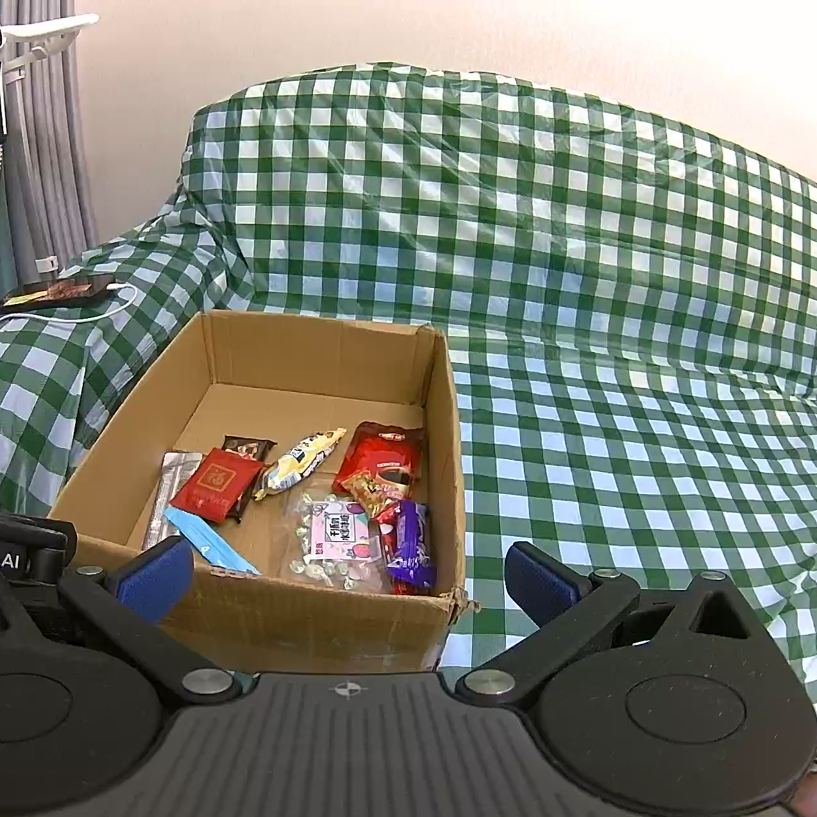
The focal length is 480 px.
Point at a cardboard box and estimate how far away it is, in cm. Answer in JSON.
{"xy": [252, 374], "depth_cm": 58.0}
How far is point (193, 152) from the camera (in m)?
0.686
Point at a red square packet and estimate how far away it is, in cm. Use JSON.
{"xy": [224, 473], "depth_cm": 43.3}
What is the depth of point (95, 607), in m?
0.072
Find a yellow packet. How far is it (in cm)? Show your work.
Position in the image: (313, 449)
Edge pixels: (254, 498), (341, 428)
Apparent size = √((341 − 254)² + (498 − 428)²) = 112 px
True size ≈ 11.3 cm
Distance from the camera = focal length × true size / apparent size = 480 × 11.3 / 112 = 48.4 cm
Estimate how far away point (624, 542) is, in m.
0.436
